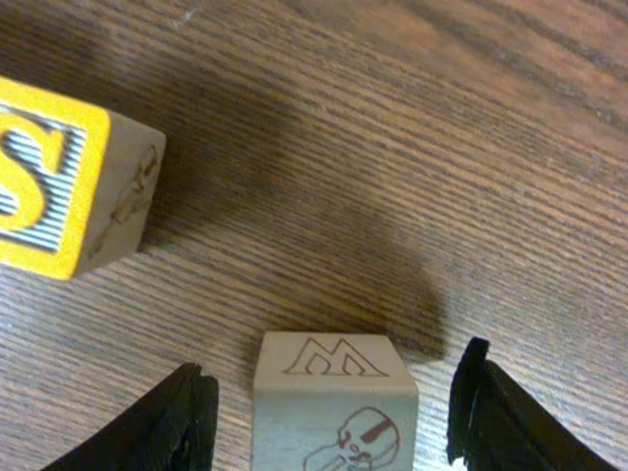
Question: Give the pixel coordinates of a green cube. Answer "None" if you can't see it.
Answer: None

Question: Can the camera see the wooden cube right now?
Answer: yes

